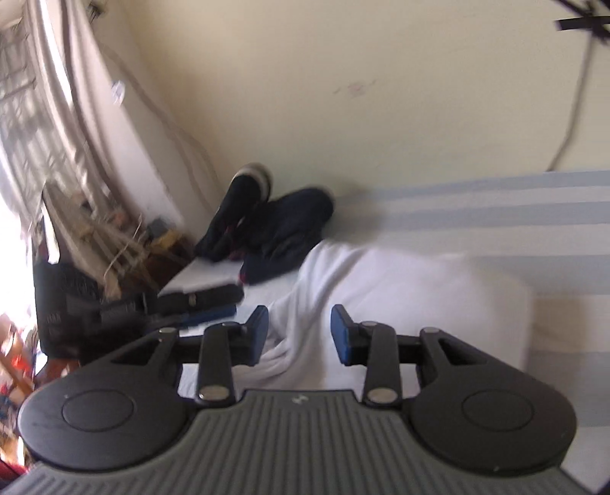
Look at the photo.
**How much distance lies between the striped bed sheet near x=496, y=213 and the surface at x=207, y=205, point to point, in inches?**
30.5in.

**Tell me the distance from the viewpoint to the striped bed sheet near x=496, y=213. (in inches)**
12.7in.

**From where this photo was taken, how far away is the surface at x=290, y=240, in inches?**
18.0in.

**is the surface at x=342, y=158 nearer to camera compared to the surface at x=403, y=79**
No.

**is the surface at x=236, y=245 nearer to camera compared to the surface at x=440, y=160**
No.

